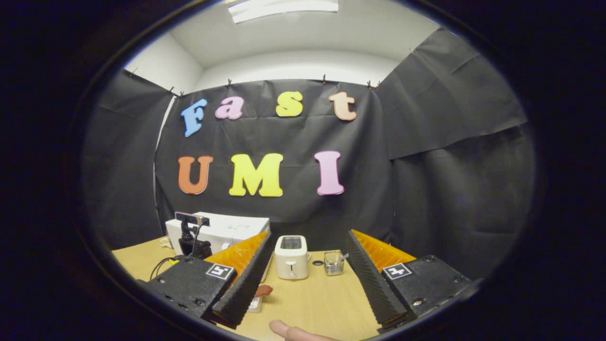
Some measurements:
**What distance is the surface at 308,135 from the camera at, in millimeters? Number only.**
958

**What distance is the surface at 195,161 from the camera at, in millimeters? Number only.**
856

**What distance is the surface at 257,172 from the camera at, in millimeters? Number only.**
927

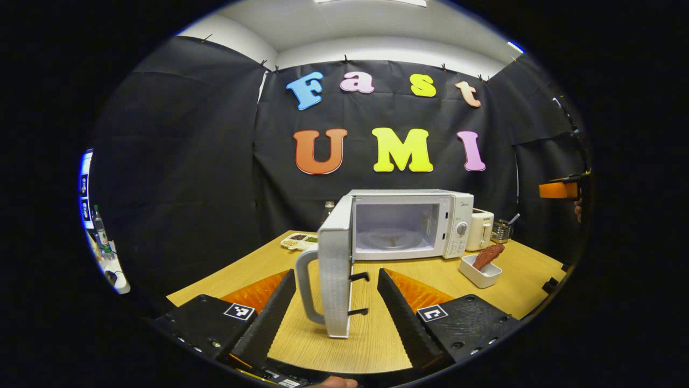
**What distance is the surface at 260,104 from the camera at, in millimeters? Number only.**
870

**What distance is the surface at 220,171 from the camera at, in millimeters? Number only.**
685

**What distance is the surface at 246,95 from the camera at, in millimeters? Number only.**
756

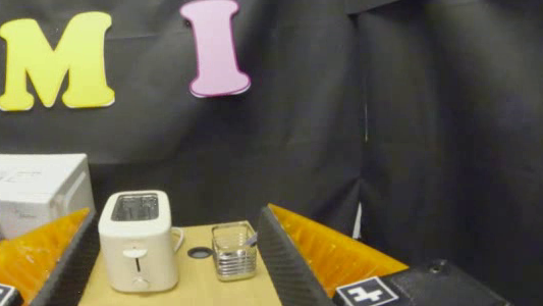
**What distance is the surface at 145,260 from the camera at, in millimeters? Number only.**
491

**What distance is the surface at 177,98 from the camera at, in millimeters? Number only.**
825

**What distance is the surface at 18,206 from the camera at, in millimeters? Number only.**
358

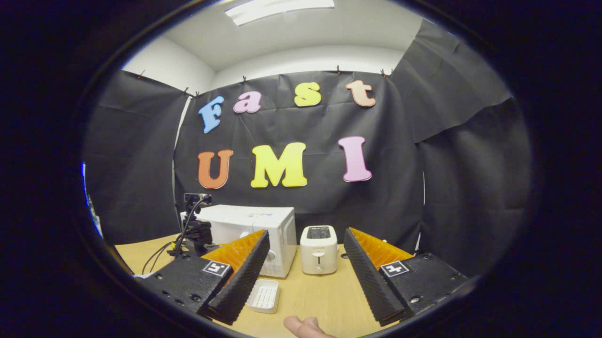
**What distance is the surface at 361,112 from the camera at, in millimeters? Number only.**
867

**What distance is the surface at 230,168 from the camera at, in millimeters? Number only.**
926

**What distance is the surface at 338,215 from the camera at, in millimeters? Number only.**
804

